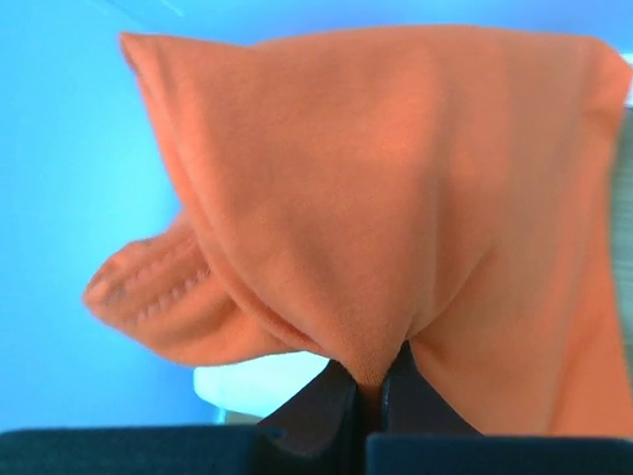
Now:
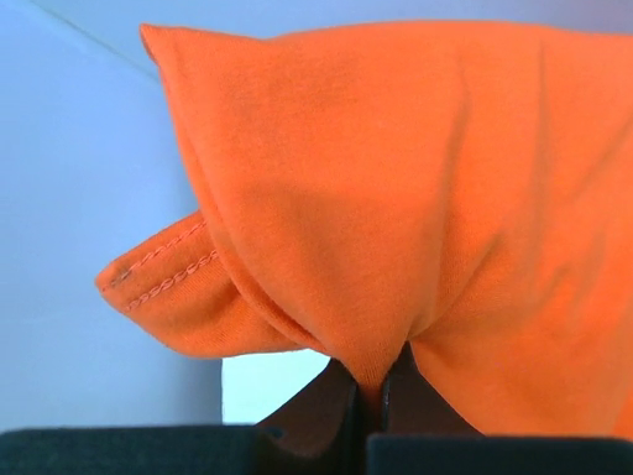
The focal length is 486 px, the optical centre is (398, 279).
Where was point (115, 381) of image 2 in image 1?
hidden
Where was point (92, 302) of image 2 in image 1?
[95, 217]
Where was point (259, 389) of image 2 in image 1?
hidden
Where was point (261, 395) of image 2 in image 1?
hidden
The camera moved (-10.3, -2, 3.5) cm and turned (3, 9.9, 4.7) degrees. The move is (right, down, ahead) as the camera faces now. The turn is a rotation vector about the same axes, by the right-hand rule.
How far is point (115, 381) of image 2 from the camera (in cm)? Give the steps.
Match in image 1: hidden, so can't triangulate
Depth by eye ≈ 28.1 cm
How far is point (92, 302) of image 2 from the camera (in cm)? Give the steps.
Match in image 1: (95, 217)
Lens distortion: small
Corrected for the turn = (95, 217) rotated by (-3, -9.9, -4.7) degrees = (-39, 268)
Parallax in x = -39 - 92 = -131 px
Pixels from centre = -39 - 398 = -437 px
Depth = (focal length · move right - pixels from centre · move ahead) / parallax = (486 · (-10.3) - (-437) · 3.5) / (-131) = (-5005.8 - (-1529.5)) / (-131) = -3476.3 / (-131) = 26.5 cm
